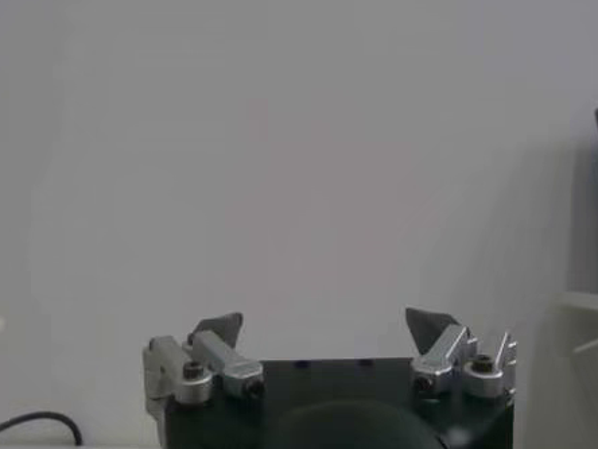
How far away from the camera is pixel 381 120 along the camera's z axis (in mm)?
594

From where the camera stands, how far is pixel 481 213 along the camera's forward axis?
60.6 centimetres

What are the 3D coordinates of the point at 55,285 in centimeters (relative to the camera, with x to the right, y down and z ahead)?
(-27.7, 6.9, 51.9)

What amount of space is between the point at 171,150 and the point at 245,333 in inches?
9.46

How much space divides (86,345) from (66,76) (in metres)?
0.32

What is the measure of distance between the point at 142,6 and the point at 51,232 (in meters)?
0.29

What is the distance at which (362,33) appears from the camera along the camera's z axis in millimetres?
601

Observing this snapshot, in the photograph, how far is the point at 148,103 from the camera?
0.55 m

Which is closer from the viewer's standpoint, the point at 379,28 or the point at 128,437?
the point at 128,437

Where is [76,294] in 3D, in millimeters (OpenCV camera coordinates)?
(-256, 80, 521)

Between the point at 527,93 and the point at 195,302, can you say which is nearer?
the point at 195,302

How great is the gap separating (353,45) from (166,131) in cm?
27.2

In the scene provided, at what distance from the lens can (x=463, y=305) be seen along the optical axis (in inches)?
23.27

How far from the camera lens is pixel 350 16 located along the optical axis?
60.0 cm

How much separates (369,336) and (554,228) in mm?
311

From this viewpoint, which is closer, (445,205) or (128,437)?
(128,437)

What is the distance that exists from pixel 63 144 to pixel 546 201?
2.095 ft

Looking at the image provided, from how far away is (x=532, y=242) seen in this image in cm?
61.4

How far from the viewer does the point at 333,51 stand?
0.59 metres

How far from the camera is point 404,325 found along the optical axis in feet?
1.89

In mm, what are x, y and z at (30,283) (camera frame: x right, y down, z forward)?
(-304, 67, 515)
